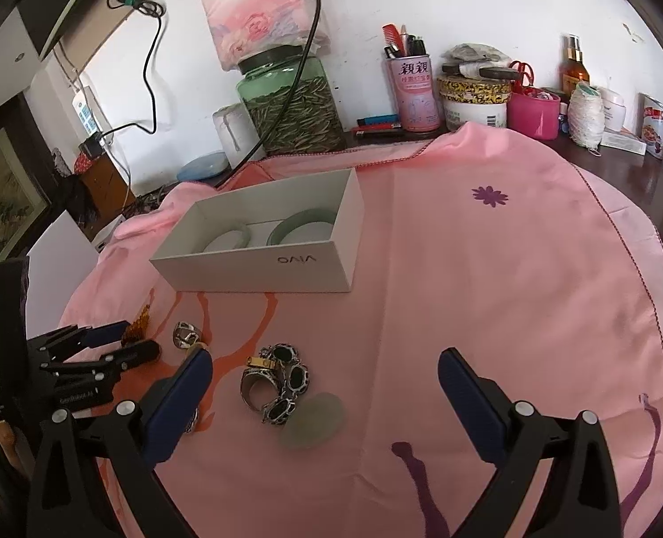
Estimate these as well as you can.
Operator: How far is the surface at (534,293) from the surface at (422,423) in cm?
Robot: 10.8 cm.
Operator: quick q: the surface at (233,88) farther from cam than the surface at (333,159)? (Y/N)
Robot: Y.
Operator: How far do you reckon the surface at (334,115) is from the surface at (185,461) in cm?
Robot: 38.2 cm.
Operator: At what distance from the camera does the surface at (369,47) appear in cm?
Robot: 31.1 cm.
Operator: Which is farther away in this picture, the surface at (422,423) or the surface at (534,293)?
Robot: The surface at (534,293).
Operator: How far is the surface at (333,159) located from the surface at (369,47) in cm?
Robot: 21.4 cm.
